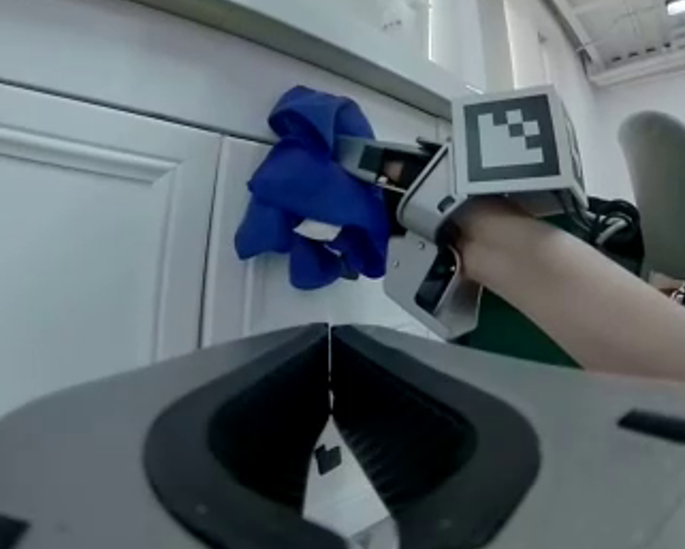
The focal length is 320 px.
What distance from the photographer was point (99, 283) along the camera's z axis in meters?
0.212

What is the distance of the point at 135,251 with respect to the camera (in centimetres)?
22.3

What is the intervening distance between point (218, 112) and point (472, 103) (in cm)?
20.1

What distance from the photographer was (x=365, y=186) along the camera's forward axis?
0.824 feet

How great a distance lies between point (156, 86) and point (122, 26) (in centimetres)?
6.0

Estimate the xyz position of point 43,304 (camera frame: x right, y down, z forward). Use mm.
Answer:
(-214, 37, 190)

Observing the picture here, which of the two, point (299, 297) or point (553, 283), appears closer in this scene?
point (553, 283)

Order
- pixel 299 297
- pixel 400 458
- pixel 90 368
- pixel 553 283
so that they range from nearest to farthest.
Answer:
pixel 400 458, pixel 553 283, pixel 90 368, pixel 299 297

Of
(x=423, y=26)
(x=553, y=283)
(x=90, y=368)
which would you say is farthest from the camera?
(x=423, y=26)

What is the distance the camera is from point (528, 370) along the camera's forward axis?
0.075m

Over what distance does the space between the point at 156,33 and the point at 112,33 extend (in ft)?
0.122

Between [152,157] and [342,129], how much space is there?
0.160 metres

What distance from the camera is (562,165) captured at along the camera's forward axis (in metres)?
0.153

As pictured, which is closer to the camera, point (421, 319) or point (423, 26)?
point (421, 319)

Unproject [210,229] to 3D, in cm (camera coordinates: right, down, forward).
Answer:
(-10.7, -3.3, 24.9)

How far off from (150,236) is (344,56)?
236mm

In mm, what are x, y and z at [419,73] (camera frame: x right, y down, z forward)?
(90, -220, 308)

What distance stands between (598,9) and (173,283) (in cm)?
387.5

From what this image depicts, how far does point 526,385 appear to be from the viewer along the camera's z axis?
7.0 centimetres

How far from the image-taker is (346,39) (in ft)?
0.811

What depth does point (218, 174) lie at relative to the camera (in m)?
0.244

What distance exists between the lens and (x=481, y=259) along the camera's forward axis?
20.4 cm
